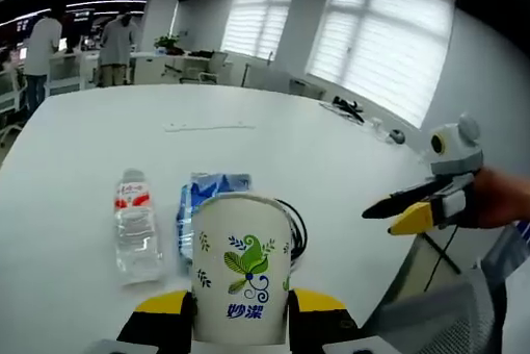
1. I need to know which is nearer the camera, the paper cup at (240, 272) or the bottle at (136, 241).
paper cup
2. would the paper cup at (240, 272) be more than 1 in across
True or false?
True
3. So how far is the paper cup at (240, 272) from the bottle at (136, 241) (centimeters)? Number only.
17.3
